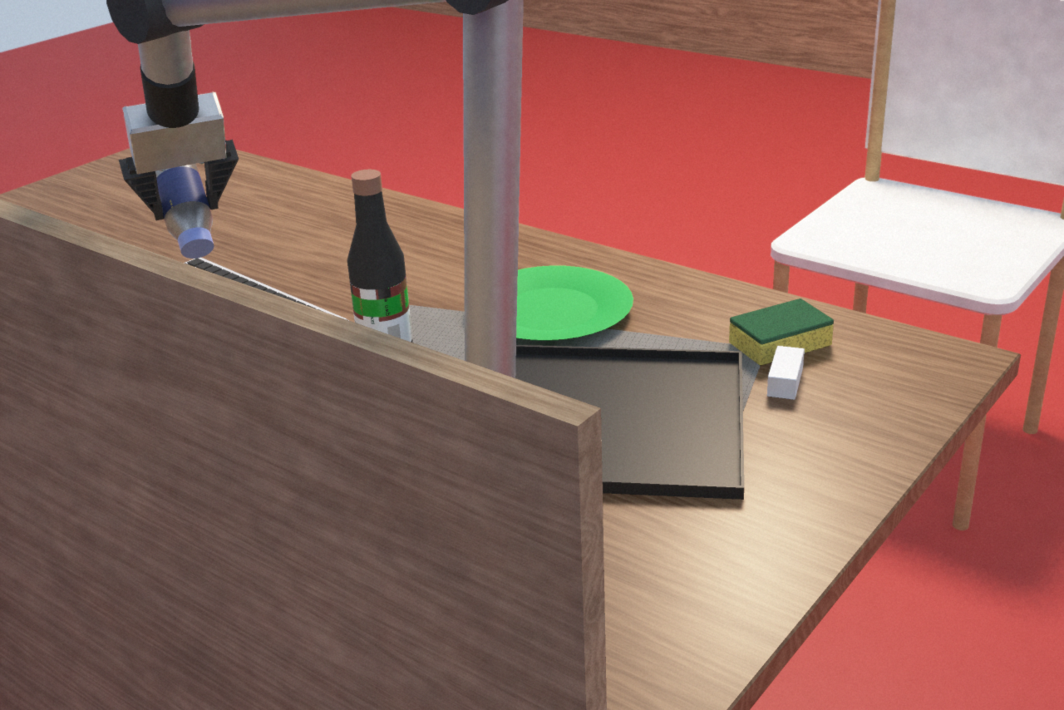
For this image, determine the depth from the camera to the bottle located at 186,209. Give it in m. 1.12 metres
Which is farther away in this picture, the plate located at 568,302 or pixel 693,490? The plate located at 568,302
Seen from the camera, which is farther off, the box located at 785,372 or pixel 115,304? The box located at 785,372
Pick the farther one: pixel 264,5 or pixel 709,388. Pixel 709,388
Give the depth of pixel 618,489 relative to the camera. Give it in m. 1.15 metres
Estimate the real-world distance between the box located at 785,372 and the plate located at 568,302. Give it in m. 0.31 metres
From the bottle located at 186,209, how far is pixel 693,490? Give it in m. 0.53 metres
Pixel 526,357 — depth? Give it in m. 1.38 metres
